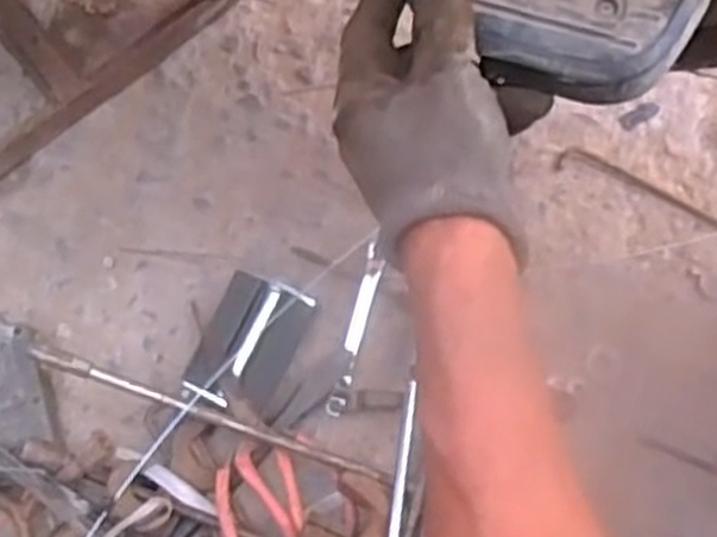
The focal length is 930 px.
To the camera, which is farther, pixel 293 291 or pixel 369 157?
pixel 293 291

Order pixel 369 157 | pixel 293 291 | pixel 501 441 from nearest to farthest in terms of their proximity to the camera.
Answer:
pixel 501 441, pixel 369 157, pixel 293 291

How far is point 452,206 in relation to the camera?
1.246ft

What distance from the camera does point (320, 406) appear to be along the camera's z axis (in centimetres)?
71.0

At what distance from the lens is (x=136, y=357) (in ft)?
2.37

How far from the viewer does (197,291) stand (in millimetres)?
738

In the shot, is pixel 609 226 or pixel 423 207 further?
pixel 609 226

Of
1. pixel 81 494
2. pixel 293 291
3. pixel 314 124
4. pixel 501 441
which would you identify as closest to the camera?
pixel 501 441

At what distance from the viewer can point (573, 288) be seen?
0.73 m

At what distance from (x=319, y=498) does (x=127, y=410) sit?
0.532ft

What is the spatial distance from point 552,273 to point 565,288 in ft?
0.05

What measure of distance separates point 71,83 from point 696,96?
0.53 m

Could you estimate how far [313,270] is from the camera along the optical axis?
0.74 meters

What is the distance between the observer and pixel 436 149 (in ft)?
1.26

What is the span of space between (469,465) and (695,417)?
0.42m

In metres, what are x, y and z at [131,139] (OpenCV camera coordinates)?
(-0.193, -0.109, 0.782)

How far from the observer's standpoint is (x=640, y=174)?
771 millimetres

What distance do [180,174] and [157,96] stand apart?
7.7cm

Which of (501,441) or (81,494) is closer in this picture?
(501,441)

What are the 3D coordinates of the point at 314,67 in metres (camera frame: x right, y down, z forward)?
(-0.039, -0.175, 0.806)

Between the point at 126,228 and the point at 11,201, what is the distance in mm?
102

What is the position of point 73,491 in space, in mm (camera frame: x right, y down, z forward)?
(-196, 153, 633)

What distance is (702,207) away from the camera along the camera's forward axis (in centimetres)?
76.4
